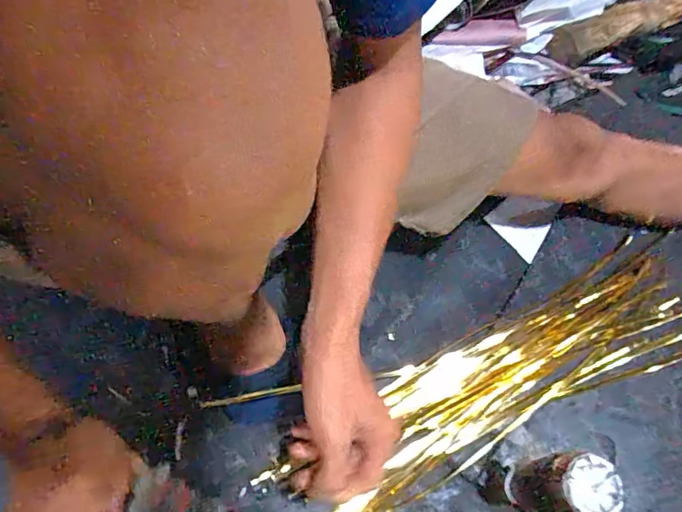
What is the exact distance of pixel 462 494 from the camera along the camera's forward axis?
1.632 ft

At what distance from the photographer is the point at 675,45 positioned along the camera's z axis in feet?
2.674

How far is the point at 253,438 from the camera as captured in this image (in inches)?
20.48

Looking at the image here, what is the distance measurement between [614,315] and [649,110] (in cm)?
43.7

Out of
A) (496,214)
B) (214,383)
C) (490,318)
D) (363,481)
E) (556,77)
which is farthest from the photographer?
(556,77)

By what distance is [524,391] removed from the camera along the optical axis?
54.9cm

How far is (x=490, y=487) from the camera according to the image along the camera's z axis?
19.55 inches

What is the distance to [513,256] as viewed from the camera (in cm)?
63.0

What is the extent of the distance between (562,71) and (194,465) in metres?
0.776

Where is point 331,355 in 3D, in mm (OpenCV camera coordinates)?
(-7, 75, 364)

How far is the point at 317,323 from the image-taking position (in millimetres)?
371

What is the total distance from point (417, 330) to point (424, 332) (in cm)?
1.0

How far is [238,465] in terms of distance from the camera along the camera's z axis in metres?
0.512

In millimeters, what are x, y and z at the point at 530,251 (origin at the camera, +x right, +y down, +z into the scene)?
(258, -6, 639)

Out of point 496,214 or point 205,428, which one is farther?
point 496,214

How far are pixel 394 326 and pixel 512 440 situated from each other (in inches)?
7.37

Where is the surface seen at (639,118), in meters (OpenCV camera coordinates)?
(0.504, -0.232, 0.783)

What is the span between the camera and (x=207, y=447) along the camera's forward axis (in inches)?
20.31

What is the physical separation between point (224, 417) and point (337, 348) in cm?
22.6

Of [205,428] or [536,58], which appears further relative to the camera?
[536,58]

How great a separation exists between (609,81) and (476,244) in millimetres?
434

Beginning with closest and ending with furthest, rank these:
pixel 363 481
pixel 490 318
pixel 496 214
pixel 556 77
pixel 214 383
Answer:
pixel 363 481
pixel 214 383
pixel 490 318
pixel 496 214
pixel 556 77
